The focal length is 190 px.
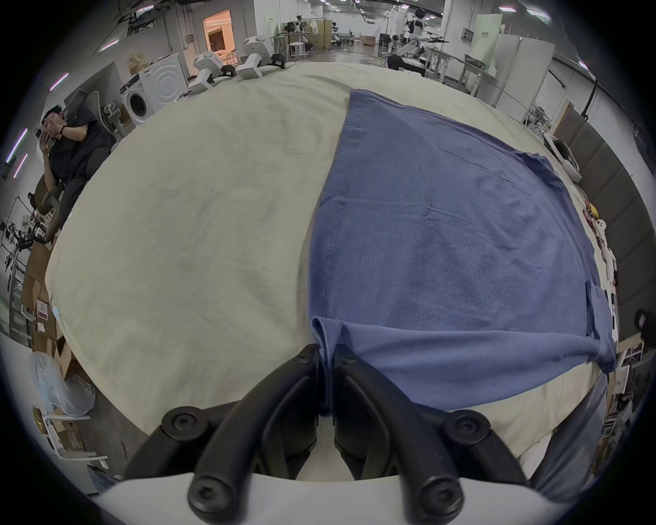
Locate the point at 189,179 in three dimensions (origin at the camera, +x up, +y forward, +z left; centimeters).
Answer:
(10.0, 18.0, 16.5)

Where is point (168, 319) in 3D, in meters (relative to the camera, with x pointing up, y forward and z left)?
(-0.045, 0.116, 0.126)

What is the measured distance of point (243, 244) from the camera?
143mm

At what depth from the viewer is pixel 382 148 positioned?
7.79 inches

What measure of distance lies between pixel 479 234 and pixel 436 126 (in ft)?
0.766

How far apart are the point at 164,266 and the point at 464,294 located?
25.9 centimetres

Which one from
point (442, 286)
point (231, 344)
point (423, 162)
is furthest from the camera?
point (423, 162)

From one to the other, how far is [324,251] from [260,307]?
0.061 m

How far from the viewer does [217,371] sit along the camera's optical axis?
4.13 inches

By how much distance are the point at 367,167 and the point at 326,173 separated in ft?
0.143

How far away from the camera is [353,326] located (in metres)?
0.120

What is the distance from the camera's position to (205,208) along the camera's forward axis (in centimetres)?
15.9

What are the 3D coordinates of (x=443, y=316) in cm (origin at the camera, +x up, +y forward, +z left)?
(-4.0, 12.5, -8.7)

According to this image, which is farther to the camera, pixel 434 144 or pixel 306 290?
pixel 434 144

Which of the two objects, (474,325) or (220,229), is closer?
(474,325)

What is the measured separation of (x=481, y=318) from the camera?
0.122 m

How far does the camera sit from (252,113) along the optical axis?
0.251 meters

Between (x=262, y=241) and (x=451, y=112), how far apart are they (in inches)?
20.36

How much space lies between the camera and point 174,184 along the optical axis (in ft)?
0.584

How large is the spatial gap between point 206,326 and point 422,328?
6.06 inches

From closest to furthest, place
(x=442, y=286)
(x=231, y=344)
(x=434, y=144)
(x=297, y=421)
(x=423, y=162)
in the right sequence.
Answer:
(x=297, y=421) → (x=231, y=344) → (x=442, y=286) → (x=423, y=162) → (x=434, y=144)

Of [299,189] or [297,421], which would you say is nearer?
[297,421]

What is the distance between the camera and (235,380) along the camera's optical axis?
0.340ft
